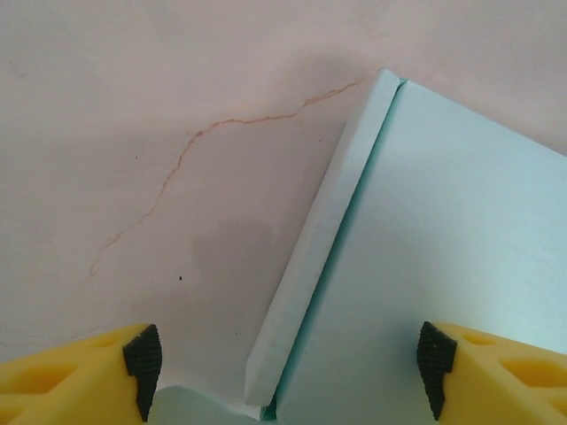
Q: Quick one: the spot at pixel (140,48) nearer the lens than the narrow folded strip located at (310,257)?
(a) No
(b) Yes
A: a
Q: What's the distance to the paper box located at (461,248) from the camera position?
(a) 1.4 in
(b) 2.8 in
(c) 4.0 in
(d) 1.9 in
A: c
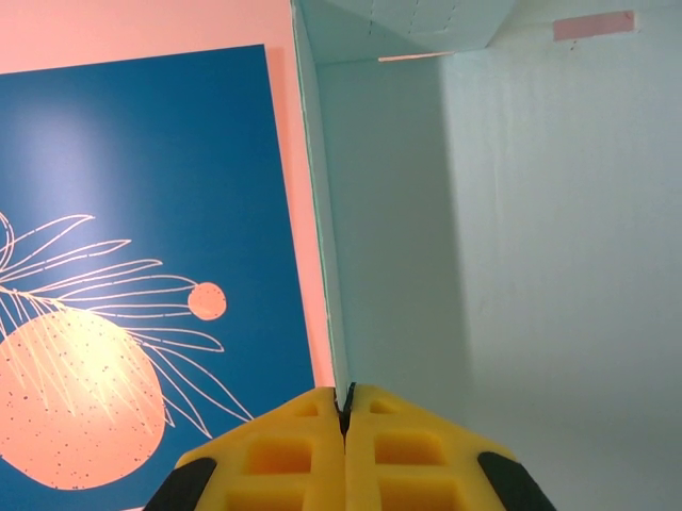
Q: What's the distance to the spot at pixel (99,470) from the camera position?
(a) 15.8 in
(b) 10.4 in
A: a
